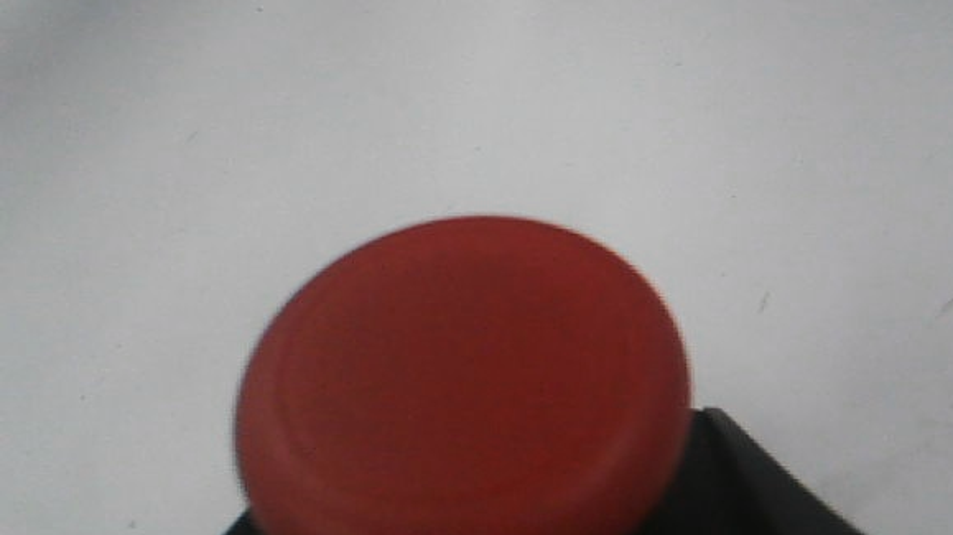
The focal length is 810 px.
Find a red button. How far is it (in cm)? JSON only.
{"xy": [463, 404], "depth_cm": 7.6}
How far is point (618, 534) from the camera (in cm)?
7.3
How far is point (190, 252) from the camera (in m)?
0.193
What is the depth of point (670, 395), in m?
0.078
